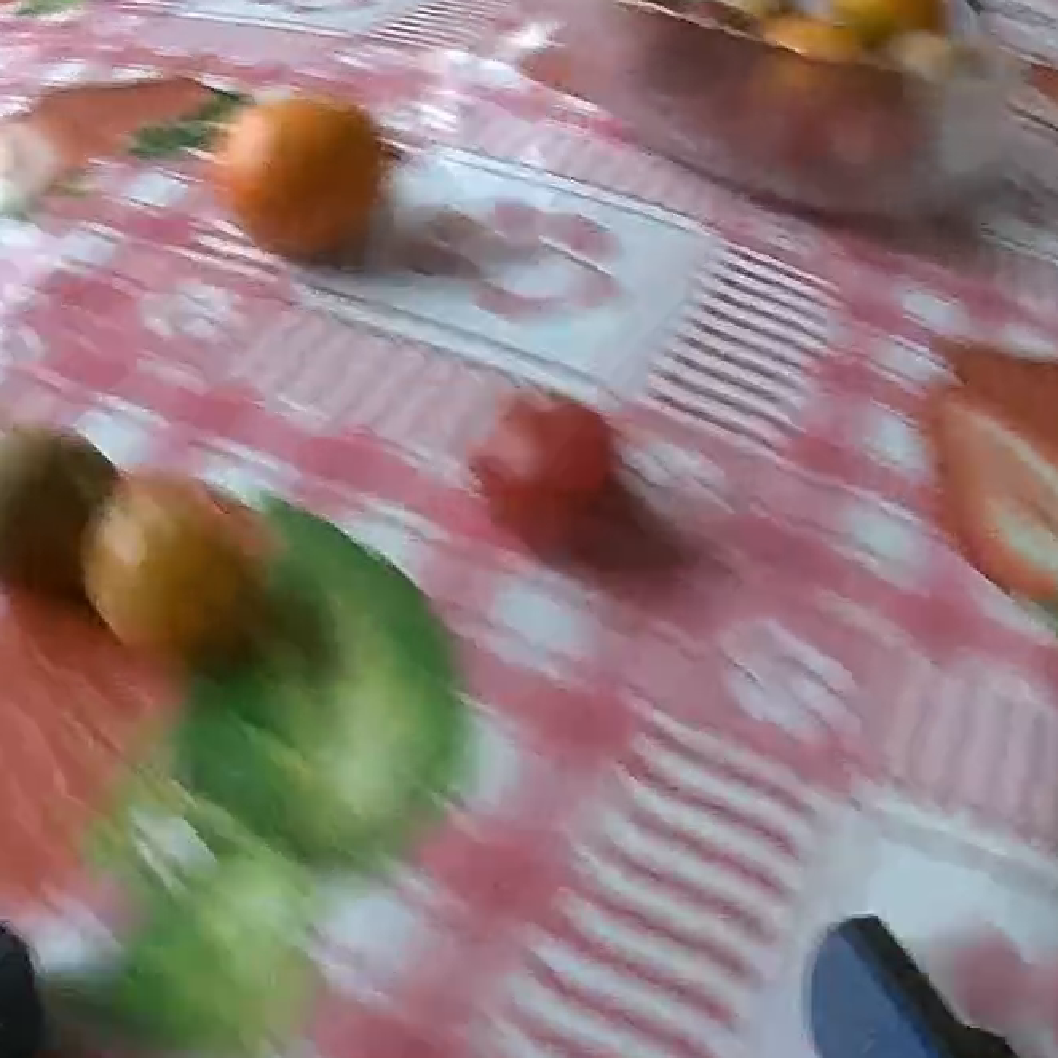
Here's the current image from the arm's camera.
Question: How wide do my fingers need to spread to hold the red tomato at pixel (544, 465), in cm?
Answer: About 1.9 cm.

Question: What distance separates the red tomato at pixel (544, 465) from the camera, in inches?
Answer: Roughly 5.4 in.

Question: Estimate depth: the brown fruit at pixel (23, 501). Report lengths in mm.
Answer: The brown fruit at pixel (23, 501) sits about 130 mm away.

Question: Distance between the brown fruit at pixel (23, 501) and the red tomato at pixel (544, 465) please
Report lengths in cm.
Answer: I get 7.4 cm.

